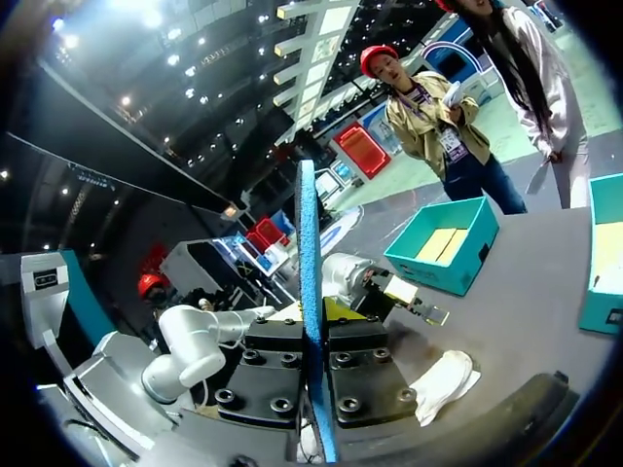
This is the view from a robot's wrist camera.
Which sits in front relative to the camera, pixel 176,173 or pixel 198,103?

pixel 198,103

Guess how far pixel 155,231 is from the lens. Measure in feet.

18.3 feet

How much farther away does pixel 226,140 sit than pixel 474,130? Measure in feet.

19.6 feet

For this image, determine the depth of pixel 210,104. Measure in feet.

16.2 feet

